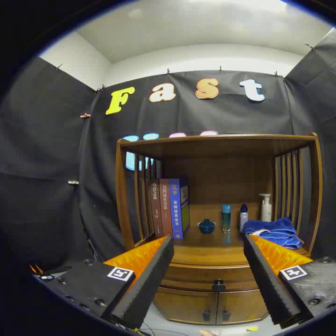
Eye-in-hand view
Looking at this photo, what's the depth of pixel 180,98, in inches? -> About 48.3 in.
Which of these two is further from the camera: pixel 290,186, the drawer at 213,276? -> Pixel 290,186.
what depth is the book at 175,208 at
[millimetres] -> About 544 mm.
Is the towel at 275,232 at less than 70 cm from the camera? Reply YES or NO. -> YES.
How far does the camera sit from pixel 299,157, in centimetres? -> About 34.3 cm.
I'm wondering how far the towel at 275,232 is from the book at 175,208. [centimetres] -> About 35.7 cm.
